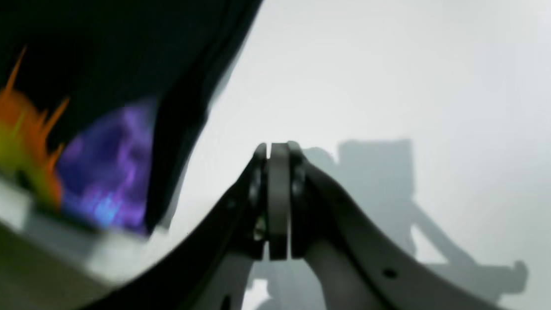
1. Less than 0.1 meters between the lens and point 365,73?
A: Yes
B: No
B
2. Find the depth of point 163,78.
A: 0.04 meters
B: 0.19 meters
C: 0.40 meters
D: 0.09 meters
B
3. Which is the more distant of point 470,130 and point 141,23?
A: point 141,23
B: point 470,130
A
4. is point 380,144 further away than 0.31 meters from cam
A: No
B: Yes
A
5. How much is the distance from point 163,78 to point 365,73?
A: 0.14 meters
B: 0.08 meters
A
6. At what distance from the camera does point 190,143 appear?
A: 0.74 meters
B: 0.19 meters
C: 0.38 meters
B
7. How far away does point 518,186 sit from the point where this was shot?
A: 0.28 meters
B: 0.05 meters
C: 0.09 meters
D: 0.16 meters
D
